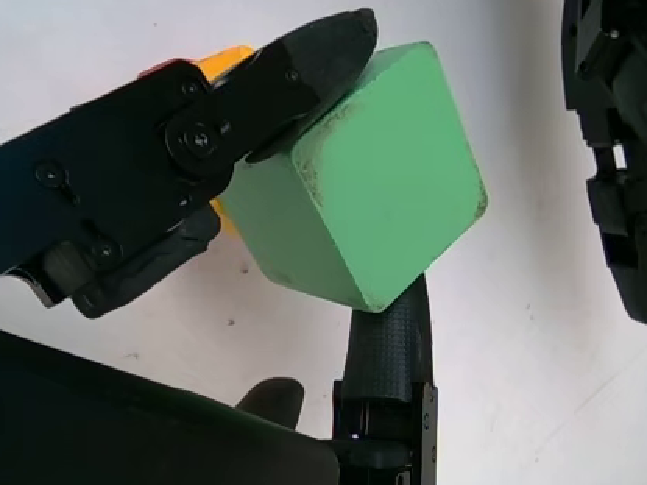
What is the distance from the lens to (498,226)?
38.1cm

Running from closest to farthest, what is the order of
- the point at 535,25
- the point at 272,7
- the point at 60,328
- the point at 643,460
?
the point at 60,328 < the point at 272,7 < the point at 535,25 < the point at 643,460

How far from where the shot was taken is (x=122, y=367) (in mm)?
259

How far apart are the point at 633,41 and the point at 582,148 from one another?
0.15 m

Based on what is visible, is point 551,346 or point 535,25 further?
point 551,346

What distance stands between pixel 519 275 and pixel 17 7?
1.031ft

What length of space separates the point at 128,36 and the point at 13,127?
5.8 cm

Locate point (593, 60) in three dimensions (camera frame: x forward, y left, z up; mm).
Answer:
(285, -119, 80)

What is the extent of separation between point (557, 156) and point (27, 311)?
0.32 m

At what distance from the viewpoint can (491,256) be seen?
0.38 metres

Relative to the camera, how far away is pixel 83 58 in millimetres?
237

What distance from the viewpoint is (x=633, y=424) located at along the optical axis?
1.682ft

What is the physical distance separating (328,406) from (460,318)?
103mm

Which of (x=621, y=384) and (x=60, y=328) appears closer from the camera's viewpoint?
(x=60, y=328)

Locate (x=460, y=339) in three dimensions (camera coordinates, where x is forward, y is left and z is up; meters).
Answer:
(0.379, -0.084, -0.060)

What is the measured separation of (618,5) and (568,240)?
7.03 inches

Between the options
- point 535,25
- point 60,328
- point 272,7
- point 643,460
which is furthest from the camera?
point 643,460

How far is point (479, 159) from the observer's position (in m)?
0.36

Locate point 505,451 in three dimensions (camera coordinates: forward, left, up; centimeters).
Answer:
(42.2, -12.7, -14.5)

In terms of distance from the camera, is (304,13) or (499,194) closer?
(304,13)

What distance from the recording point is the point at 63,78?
0.765ft

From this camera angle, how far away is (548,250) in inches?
16.15

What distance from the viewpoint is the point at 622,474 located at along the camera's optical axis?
0.52m
